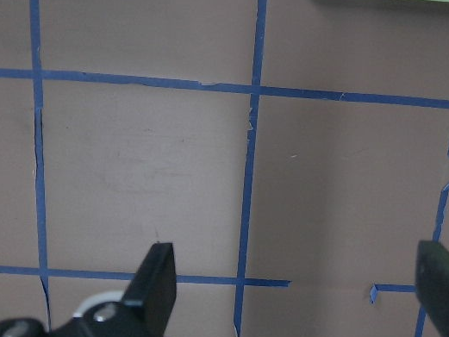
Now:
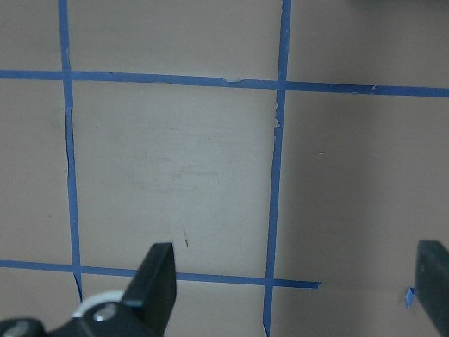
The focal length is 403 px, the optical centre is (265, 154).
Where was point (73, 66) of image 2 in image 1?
[44, 65]
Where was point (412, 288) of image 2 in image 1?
[377, 284]
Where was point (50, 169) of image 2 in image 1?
[17, 169]
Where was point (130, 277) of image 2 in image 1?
[100, 280]
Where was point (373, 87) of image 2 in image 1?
[342, 94]
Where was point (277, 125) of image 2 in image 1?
[250, 128]
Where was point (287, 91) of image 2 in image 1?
[260, 96]
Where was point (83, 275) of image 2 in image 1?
[50, 278]
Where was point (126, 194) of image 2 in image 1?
[97, 195]
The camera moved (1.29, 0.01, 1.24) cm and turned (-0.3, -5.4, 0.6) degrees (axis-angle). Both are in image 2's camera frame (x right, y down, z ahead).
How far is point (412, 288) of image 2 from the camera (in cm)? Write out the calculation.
Same point in image 1: (377, 284)
Lens distortion: small
Corrected for the turn = (377, 284) rotated by (0.3, 5.4, -0.6) degrees = (420, 284)
Disparity in x = 420 - 412 = 8 px, too small to triangulate
Estimated depth: about 48.7 cm
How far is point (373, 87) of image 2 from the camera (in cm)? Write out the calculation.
Same point in image 1: (342, 94)
Lens distortion: small
Corrected for the turn = (342, 94) rotated by (0.3, 5.4, -0.6) degrees = (382, 89)
Disparity in x = 382 - 373 = 9 px, too small to triangulate
Estimated depth: about 43.7 cm
